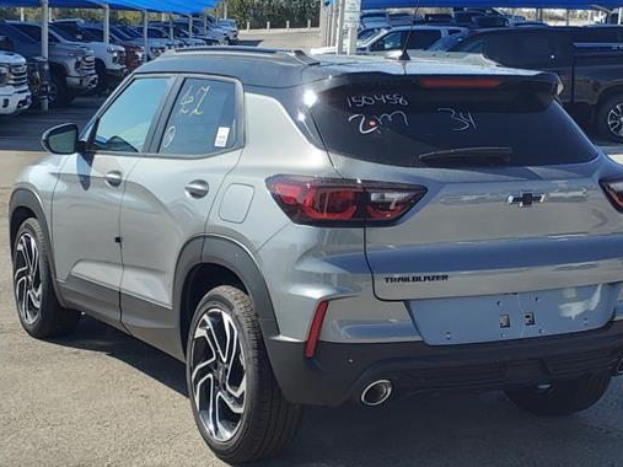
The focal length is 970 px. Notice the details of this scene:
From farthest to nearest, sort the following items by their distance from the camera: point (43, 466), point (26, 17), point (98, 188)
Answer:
1. point (26, 17)
2. point (98, 188)
3. point (43, 466)

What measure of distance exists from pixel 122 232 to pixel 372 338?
185cm

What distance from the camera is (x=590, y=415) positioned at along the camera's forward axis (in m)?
4.85

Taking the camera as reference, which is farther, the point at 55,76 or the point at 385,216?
the point at 55,76

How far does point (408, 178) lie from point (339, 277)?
47cm

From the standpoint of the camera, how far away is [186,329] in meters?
4.54

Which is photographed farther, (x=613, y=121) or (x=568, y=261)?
(x=613, y=121)

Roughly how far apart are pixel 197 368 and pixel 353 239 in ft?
3.88

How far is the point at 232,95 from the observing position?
441 cm

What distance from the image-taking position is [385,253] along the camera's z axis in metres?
3.61

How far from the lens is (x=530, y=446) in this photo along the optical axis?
4.46 metres

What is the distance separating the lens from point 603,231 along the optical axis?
3985 millimetres

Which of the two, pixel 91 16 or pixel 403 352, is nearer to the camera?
pixel 403 352

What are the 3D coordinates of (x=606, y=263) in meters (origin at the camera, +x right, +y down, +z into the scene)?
(1.20, 0.12, 3.94)

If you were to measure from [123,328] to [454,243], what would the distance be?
7.06ft

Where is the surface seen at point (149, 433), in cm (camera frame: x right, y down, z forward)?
(-77, 95, 463)

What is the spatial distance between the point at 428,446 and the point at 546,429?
2.09 feet

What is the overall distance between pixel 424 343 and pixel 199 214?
1.21 metres

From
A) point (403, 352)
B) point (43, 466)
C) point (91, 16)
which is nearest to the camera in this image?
point (403, 352)

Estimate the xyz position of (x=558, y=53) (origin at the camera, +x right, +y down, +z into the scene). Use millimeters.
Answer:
(4091, -2982, 16016)

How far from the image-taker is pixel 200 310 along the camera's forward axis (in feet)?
14.0

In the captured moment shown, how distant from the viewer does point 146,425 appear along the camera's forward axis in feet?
15.5

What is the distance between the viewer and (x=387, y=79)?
3926 millimetres
